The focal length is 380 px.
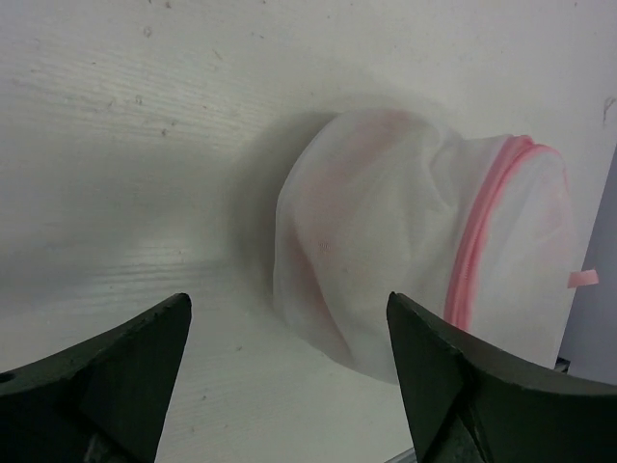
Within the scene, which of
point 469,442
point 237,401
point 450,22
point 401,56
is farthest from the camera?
point 450,22

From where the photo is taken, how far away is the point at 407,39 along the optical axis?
0.270 metres

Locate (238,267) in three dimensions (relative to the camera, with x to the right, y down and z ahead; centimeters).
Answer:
(-4.6, 2.0, 22.7)

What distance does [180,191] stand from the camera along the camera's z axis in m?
0.195

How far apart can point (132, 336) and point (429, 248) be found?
129mm

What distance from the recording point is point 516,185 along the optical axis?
185 millimetres

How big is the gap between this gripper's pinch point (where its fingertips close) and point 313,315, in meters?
0.068

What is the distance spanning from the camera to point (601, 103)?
53.1 cm

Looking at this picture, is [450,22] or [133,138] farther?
[450,22]

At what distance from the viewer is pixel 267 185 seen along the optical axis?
0.226 m

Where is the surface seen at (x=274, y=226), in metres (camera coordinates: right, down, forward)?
(-0.025, -0.005, 0.236)

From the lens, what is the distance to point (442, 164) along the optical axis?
0.189 metres

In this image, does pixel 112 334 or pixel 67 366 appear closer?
pixel 67 366

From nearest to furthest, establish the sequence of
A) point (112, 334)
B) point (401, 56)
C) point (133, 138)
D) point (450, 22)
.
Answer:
point (112, 334), point (133, 138), point (401, 56), point (450, 22)

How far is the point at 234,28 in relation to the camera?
194 mm

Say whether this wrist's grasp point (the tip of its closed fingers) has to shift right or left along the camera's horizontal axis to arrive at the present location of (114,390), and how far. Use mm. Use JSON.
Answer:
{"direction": "left", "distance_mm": 38}

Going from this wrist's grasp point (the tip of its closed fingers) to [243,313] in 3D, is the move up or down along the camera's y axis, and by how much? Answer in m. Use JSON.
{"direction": "down", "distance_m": 0.025}

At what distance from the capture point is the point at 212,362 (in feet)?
0.754

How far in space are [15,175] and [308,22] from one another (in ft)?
0.553

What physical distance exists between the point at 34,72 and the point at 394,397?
0.366 m

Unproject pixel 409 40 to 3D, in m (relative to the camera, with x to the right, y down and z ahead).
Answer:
(0.069, -0.141, 0.271)

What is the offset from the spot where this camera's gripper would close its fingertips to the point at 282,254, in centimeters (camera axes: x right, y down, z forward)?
(-1.0, -1.3, 6.3)

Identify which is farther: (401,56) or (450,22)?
(450,22)

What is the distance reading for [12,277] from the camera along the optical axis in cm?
15.9

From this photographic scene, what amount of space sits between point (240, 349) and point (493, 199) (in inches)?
6.78

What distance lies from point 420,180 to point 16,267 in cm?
18.6
